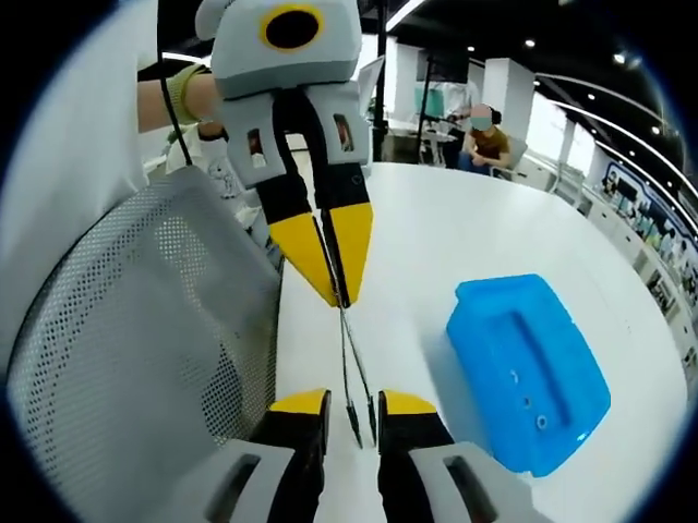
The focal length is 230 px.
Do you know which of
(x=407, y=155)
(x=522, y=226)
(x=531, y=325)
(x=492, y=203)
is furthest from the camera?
(x=407, y=155)

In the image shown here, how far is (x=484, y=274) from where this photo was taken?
26.9cm

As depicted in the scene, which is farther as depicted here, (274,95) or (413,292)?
(413,292)

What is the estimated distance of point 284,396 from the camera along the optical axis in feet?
0.510

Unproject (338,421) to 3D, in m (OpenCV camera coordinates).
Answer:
(-0.010, 0.103, 0.144)

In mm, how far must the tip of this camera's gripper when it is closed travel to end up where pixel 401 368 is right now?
65

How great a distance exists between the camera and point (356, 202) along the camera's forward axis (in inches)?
4.18

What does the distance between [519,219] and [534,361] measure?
15.34 inches

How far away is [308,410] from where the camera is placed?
0.266 ft

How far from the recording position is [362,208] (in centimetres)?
10.7

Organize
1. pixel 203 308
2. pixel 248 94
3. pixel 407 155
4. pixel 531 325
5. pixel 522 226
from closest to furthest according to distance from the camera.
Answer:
pixel 248 94
pixel 203 308
pixel 531 325
pixel 522 226
pixel 407 155

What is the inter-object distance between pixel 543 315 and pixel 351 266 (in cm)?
21.9

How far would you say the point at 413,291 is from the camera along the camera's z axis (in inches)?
9.54

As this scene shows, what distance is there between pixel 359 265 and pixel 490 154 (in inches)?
87.99

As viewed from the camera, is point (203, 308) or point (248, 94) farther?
point (203, 308)

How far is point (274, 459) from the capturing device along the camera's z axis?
4.9 cm

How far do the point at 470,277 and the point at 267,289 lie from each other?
24.0cm

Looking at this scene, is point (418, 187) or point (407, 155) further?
point (407, 155)

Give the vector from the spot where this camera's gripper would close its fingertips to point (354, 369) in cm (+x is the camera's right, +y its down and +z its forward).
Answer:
(-0.2, 1.2, 5.0)

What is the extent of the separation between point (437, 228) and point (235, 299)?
30.7cm

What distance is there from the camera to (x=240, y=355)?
17.6 centimetres

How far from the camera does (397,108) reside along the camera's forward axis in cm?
330.1

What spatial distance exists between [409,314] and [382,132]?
0.761m

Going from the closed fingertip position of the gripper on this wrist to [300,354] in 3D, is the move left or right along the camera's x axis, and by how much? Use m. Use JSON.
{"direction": "left", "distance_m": 0.048}

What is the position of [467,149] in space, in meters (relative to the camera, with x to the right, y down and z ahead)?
(1.064, -1.196, 1.696)

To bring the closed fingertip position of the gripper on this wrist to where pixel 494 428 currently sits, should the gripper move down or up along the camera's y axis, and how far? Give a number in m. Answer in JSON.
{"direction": "down", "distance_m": 0.050}

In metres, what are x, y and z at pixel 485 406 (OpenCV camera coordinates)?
(0.103, 0.099, 0.136)
